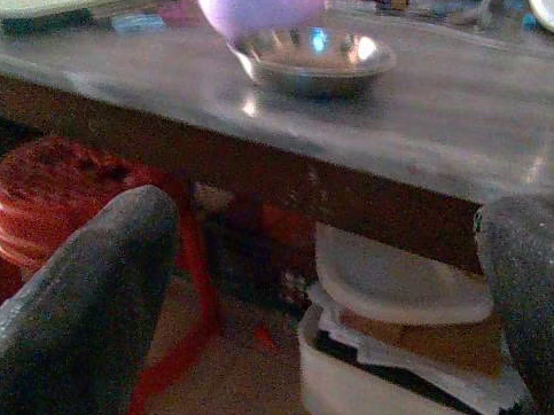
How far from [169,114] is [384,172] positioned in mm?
182

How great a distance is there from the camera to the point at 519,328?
0.272 ft

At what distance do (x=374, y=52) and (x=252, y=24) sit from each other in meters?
0.125

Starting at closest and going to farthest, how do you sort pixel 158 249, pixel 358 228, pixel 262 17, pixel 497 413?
pixel 158 249 < pixel 358 228 < pixel 262 17 < pixel 497 413

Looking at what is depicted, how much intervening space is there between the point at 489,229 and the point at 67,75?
1.363ft

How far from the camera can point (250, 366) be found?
3.252 ft

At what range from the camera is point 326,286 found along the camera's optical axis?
79.4 centimetres

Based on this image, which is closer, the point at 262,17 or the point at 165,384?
the point at 262,17

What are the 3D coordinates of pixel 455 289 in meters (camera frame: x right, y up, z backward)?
(0.302, -0.138, -0.783)

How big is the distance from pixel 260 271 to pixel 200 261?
6.42 inches

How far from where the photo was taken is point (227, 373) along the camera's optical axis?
0.977 metres

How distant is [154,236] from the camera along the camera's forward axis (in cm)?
8.6

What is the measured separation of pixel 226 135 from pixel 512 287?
0.963 ft

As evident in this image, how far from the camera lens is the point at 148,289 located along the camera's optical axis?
8.4cm

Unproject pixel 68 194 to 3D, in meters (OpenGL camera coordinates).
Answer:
(-0.312, 0.021, -0.696)

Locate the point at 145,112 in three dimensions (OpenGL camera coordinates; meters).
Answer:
(-0.112, 0.080, -0.388)

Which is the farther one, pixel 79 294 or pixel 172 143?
pixel 172 143

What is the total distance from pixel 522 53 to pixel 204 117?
421 millimetres

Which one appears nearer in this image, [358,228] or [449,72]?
[358,228]

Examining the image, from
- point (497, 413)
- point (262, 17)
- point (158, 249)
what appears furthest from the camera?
point (497, 413)

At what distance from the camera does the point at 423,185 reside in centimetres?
29.9

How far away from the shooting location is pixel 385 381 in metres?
0.733

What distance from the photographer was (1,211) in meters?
0.686
